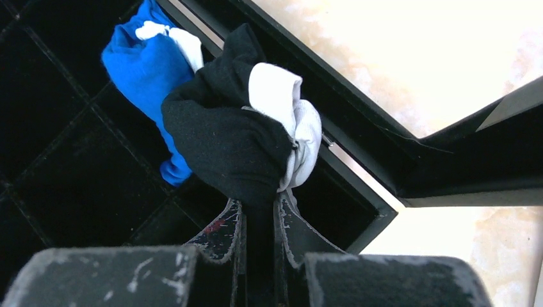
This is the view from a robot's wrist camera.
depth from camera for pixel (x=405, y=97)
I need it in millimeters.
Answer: 202 millimeters
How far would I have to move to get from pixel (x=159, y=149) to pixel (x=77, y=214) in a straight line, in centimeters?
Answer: 6.6 centimeters
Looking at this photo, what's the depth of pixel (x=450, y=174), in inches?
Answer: 3.4 inches
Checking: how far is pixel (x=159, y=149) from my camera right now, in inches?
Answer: 6.7 inches
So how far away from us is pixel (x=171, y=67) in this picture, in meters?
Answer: 0.137 meters
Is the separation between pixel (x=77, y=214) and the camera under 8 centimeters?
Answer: no
